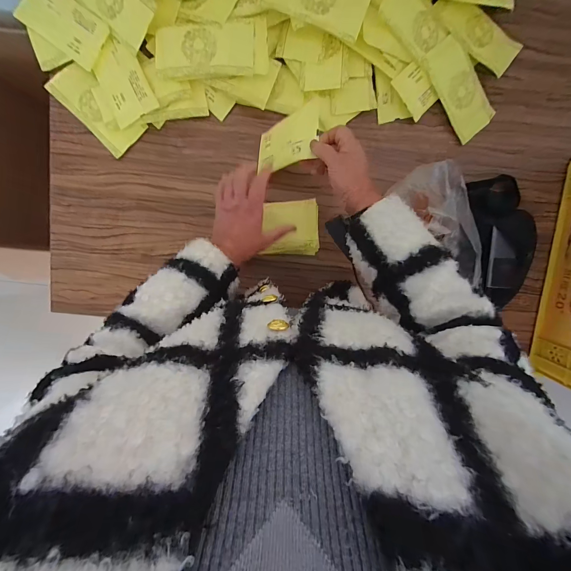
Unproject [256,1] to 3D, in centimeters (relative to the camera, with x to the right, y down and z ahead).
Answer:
(-5.0, -48.4, 48.9)

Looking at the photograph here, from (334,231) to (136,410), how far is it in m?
0.348

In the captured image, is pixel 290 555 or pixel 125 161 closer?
pixel 290 555

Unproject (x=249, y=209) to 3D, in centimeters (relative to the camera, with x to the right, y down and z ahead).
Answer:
(-5.5, -11.6, 43.7)

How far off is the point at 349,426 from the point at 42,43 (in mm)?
813

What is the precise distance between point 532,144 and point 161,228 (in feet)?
2.518

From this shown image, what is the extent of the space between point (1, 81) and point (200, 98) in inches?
32.94

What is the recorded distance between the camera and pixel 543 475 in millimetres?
143

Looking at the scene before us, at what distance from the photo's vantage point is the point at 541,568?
120mm

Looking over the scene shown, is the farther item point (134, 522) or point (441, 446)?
point (441, 446)

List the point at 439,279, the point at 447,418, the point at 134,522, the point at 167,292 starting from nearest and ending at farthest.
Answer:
the point at 134,522 → the point at 447,418 → the point at 439,279 → the point at 167,292

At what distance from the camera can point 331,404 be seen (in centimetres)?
19.2

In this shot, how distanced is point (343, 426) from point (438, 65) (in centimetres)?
63.1

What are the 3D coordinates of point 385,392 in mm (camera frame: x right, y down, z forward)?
(68, 74, 197)

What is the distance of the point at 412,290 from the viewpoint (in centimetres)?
34.7

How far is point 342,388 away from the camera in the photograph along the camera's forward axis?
0.201 metres

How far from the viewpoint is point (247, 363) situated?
0.229 metres

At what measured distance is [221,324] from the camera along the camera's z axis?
0.967 ft

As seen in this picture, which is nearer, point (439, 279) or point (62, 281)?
point (439, 279)

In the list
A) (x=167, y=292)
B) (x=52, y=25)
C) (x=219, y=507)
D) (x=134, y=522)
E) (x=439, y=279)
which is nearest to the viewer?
(x=134, y=522)

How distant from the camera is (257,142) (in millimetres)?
563

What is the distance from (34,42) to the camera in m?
0.536

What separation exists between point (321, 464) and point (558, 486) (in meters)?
0.115
